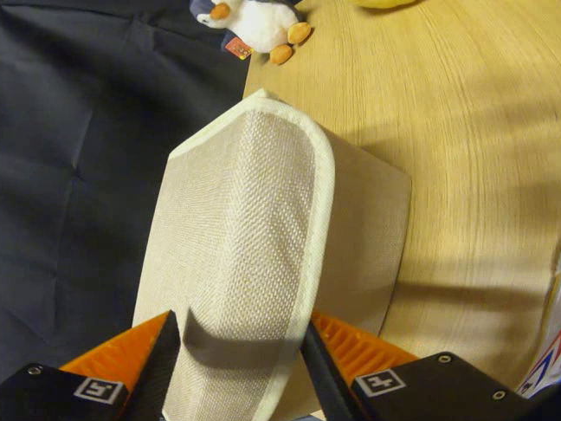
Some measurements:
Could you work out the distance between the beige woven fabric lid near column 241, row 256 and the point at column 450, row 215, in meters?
0.198 meters
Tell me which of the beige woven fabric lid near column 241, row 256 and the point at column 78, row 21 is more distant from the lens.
the point at column 78, row 21
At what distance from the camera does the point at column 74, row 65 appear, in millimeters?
592 millimeters
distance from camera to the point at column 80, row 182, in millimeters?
660 millimeters
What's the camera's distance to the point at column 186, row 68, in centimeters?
76.7 centimeters
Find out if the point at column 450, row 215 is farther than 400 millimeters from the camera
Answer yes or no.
no
